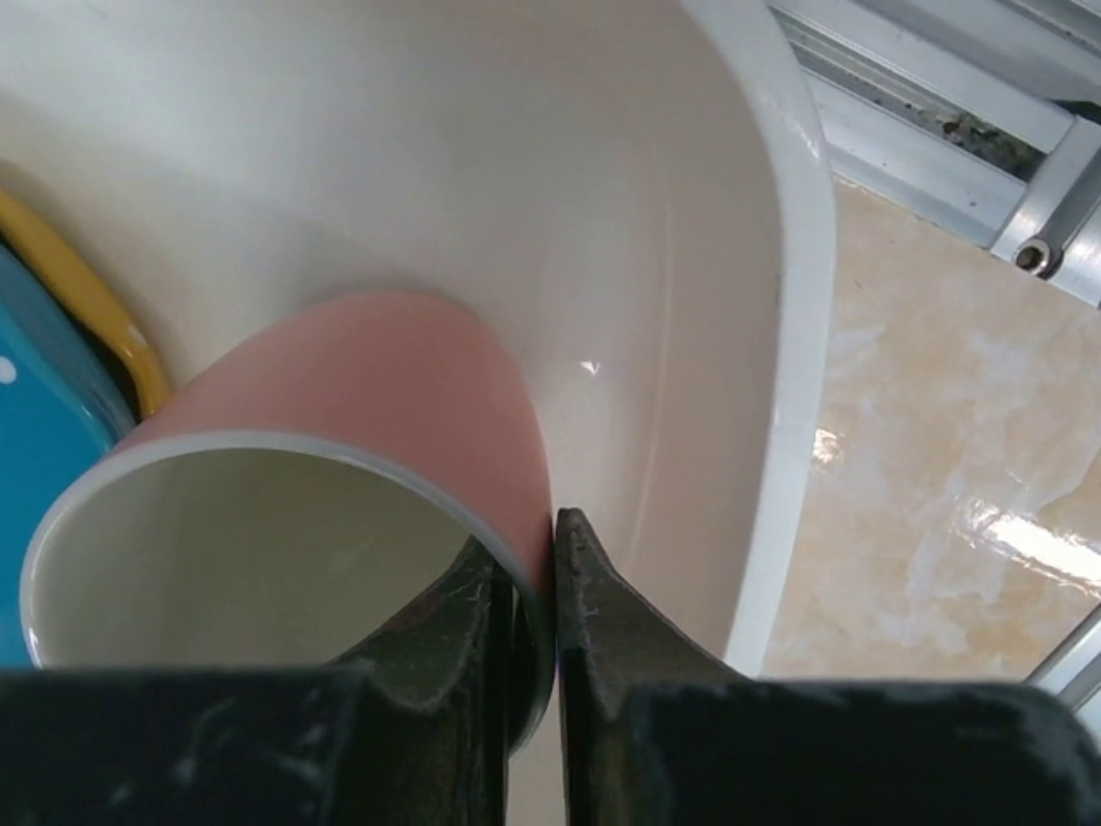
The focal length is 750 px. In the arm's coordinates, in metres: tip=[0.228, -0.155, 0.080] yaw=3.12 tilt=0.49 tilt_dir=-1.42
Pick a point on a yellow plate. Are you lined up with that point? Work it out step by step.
Yellow plate: pixel (62, 274)
Where the gripper would land: (563, 404)
Gap right in the image ~ -0.122 m
Gap up in the image ~ 0.039 m
Image right, in the arm's axes = (cos(yaw), sin(yaw)) = (cos(3.12), sin(3.12)) = (-1.000, 0.022)
Image up, in the arm's axes = (-sin(yaw), cos(yaw)) = (-0.022, -1.000)
Move = gap right * image right + gap up * image up = -0.122 * (-1.000, 0.022) + 0.039 * (-0.022, -1.000) = (0.121, -0.042) m
Goal = tip + move = (0.228, -0.155) + (0.121, -0.042) = (0.349, -0.197) m
Distance to move = sqrt(0.121**2 + (-0.042)**2) = 0.128 m
Lined up (within 0.02 m)? 0.128 >= 0.02, so no
